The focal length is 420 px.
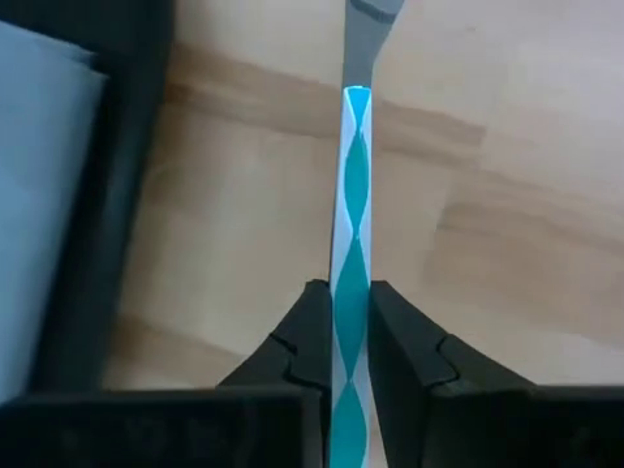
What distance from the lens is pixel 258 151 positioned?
148 millimetres

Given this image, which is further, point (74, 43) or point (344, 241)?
point (74, 43)

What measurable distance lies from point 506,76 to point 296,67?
68mm

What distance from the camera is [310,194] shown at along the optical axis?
0.479ft

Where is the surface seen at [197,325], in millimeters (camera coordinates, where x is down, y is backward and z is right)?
(34, -157, -42)

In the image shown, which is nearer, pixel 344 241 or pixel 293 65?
pixel 344 241

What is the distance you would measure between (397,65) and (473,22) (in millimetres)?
26

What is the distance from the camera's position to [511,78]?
0.13m

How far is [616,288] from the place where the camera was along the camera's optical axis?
13.3 cm

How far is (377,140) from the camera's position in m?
0.14

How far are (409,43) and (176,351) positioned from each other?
13.6cm

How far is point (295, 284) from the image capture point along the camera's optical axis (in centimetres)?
15.0

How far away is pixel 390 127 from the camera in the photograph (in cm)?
14.0

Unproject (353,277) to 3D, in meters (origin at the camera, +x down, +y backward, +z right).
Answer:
(0.010, -0.098, 0.010)

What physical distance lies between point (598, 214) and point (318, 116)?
0.312 ft

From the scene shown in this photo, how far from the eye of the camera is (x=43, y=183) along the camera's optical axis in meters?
0.16

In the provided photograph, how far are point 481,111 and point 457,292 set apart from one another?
0.06 meters

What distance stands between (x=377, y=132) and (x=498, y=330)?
7.7 cm

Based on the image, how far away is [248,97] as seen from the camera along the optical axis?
0.15 metres

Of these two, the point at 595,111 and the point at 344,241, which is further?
the point at 595,111

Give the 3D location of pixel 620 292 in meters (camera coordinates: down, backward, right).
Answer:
(0.019, -0.133, 0.098)
